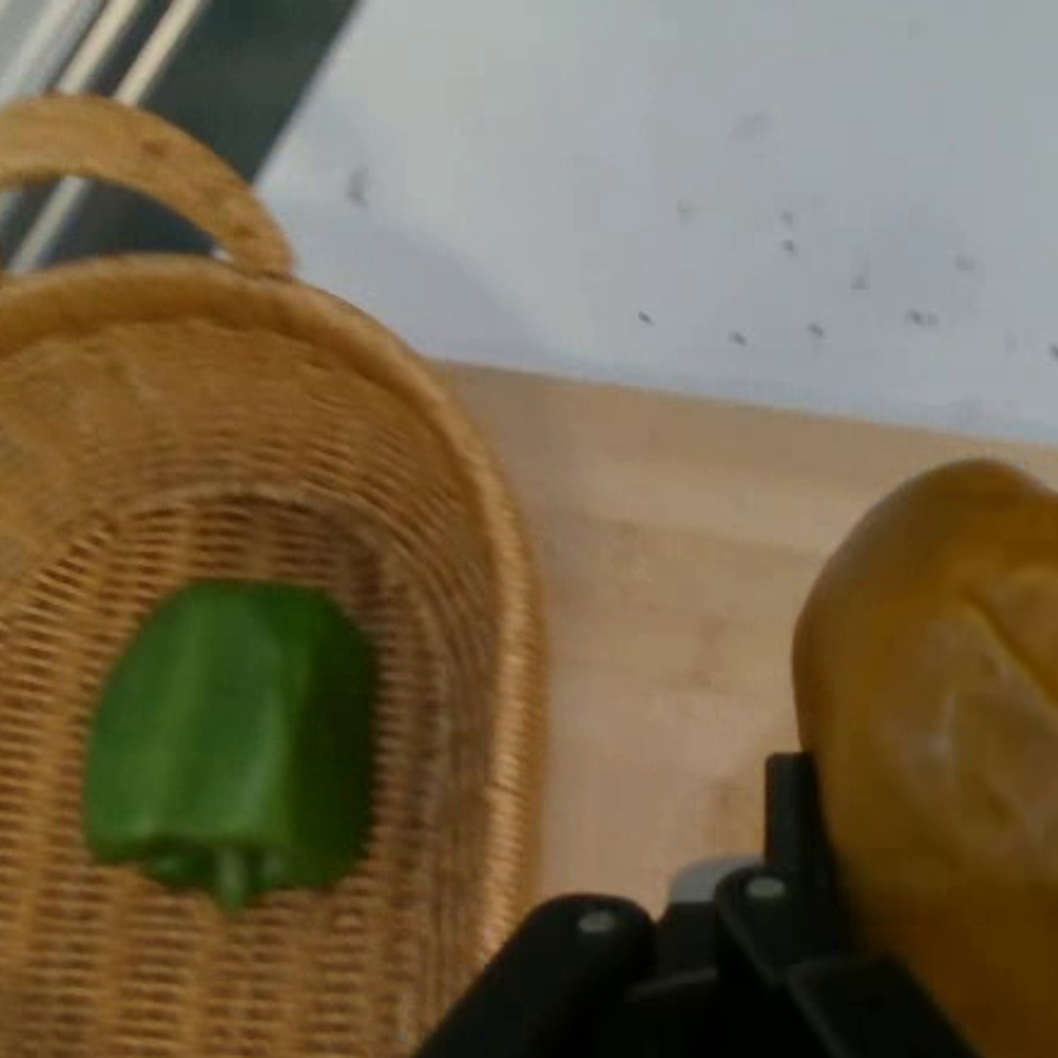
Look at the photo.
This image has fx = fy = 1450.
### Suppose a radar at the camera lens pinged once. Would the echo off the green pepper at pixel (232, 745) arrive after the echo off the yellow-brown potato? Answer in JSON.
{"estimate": "yes"}

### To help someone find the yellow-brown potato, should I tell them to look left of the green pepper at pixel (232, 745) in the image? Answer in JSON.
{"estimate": "no"}

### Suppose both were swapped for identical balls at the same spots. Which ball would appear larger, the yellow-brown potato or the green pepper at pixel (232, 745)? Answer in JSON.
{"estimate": "the yellow-brown potato"}

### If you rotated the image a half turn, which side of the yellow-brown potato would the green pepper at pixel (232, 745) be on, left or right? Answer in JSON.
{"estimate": "right"}

